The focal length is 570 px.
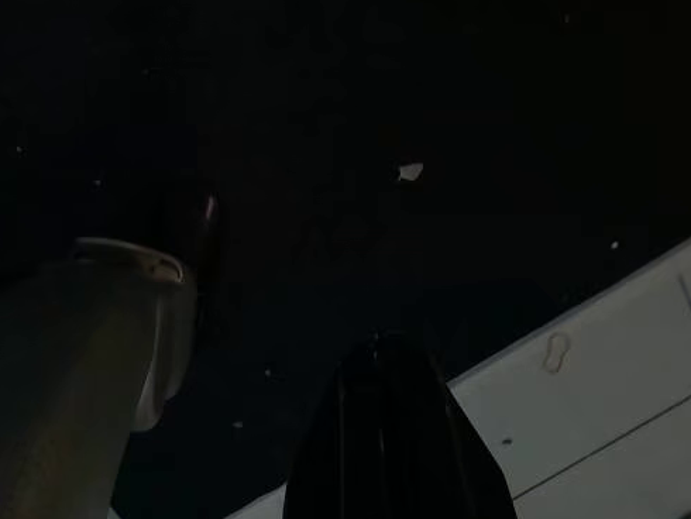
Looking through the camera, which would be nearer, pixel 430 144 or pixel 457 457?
pixel 457 457

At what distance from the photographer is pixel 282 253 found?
0.566 metres

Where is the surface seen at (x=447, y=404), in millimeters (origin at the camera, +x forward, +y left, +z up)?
(82, -15, -21)

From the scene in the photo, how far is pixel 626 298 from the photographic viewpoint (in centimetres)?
65.8

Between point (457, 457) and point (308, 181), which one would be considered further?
point (308, 181)

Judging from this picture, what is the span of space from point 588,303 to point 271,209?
0.374 m

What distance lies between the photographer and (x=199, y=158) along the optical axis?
1.762ft

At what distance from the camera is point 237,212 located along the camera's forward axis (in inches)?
21.76

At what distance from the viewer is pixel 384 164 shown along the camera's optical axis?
22.33 inches

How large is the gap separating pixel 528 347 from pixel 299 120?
35.4 cm

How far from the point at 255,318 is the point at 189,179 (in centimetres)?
14.9

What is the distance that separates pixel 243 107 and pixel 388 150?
145 millimetres

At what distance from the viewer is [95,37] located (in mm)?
507

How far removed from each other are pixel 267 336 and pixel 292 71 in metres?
0.258

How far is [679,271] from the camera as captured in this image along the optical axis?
0.663m

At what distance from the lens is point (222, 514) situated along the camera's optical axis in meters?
0.614

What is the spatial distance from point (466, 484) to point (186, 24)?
532 mm

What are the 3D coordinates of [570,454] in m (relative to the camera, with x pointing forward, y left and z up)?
(0.654, -0.258, -0.225)

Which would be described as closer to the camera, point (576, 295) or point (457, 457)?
point (457, 457)

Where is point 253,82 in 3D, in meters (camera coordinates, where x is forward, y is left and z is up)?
(0.537, 0.087, 0.165)

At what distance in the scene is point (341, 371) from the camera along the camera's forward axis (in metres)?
0.092
